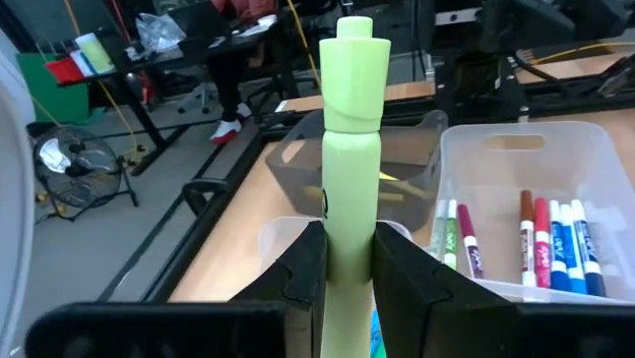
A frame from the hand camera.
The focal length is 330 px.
[request] need distance the light green marker seen at (350, 136) to the point at (297, 32)
Reply in plain English.
[reply] I get 2.20 meters.
[request] Determine whether the point at (267, 273) is positioned farther from the camera than the point at (40, 251).
[reply] No.
[request] How much distance separates the camera from the point at (29, 43)? Reply in plain English.
[reply] 3.27 meters.
[request] i need the depth for the point at (297, 32)
Reply in plain English.
[reply] About 2.08 meters from the camera.
[request] The point at (152, 26) vs the light green marker seen at (350, 136): is the first one farther from the camera?
[reply] Yes.
[request] If I'm looking through this camera, how far away is the point at (470, 254)? Reply in plain English.
[reply] Looks like 0.30 meters.
